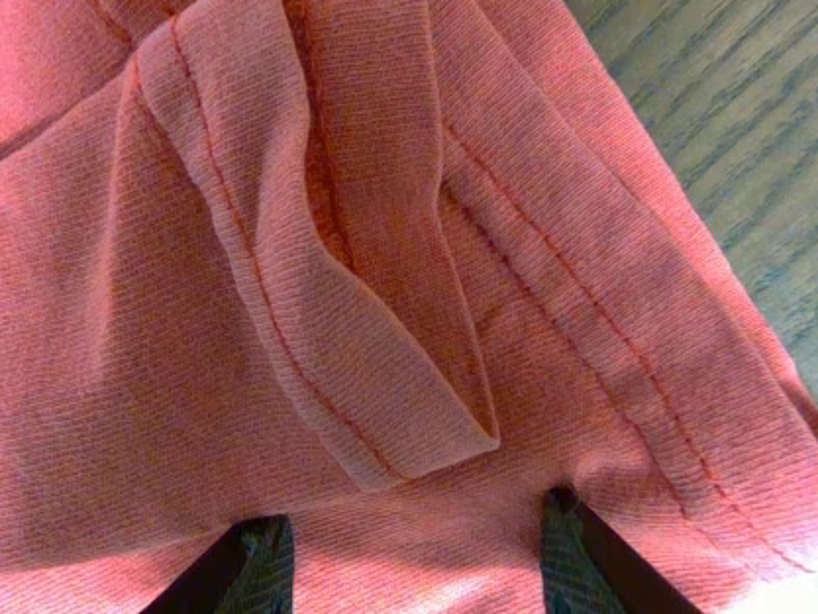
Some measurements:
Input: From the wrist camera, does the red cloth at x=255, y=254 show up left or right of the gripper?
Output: Left
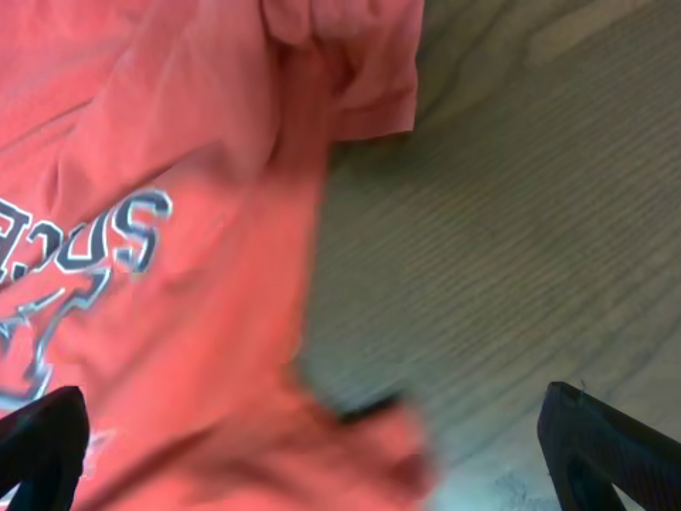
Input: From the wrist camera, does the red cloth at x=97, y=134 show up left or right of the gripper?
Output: Left
